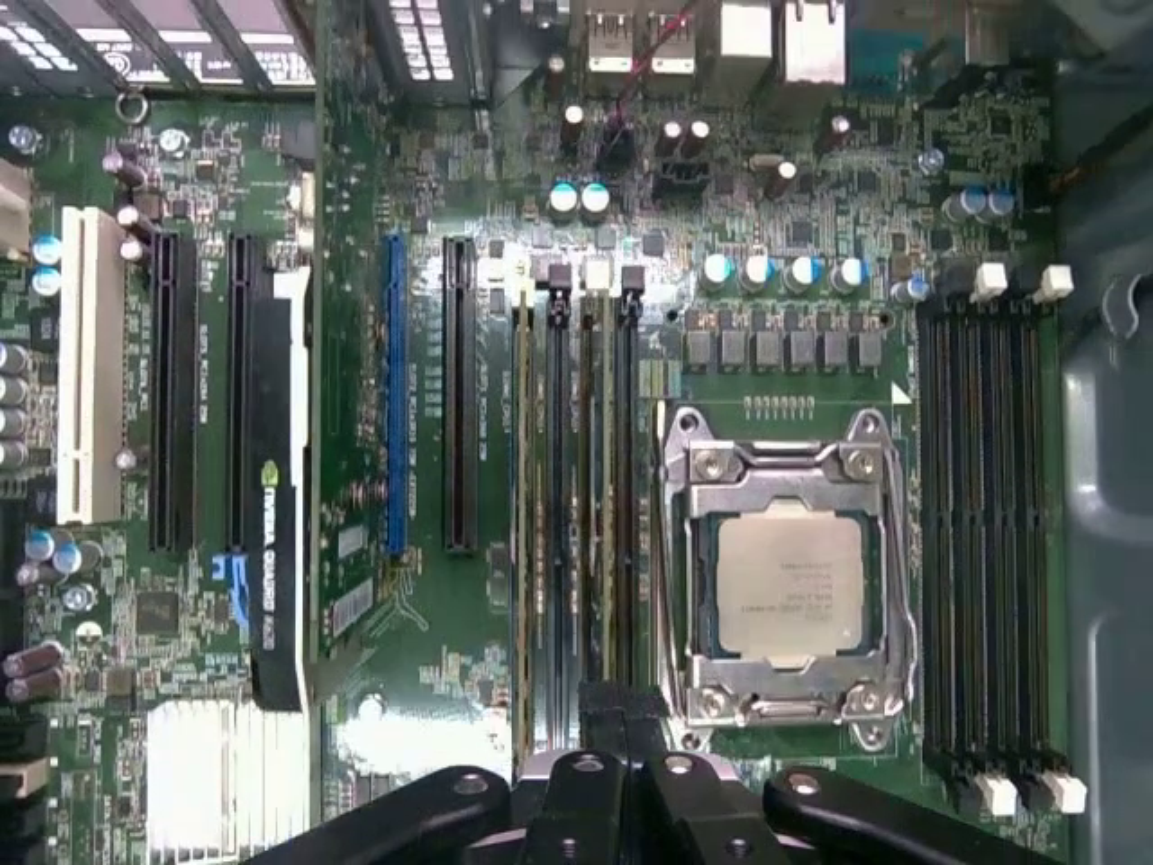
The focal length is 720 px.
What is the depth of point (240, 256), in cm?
20.0
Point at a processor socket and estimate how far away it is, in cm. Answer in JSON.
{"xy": [793, 577], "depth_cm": 20.7}
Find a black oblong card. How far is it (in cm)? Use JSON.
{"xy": [272, 489], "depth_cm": 13.9}
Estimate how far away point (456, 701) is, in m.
0.207
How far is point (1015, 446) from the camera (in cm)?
21.9
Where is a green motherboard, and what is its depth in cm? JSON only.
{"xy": [363, 217], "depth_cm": 16.9}
